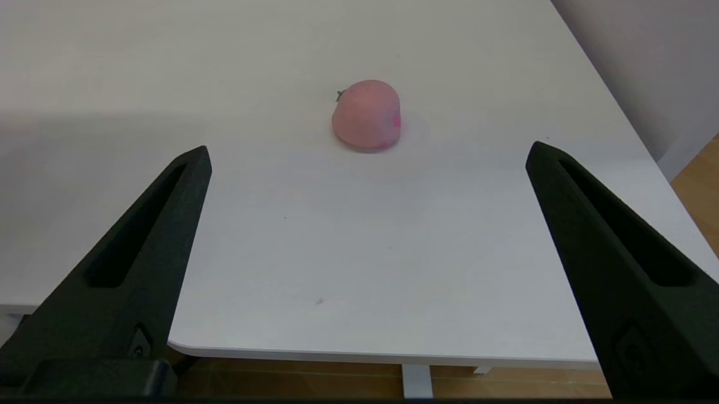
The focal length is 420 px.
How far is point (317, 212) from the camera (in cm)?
31.9
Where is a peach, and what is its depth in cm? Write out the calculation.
Location: (367, 115)
Edge pixels: (366, 80), (366, 152)
Apparent span = 152 - 80 = 72 px
True span ≈ 6.1 cm
Distance from the camera = focal length × true span / apparent span = 420 × 6.1 / 72 = 35.6 cm
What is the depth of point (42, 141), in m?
0.38
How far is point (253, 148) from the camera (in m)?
0.37
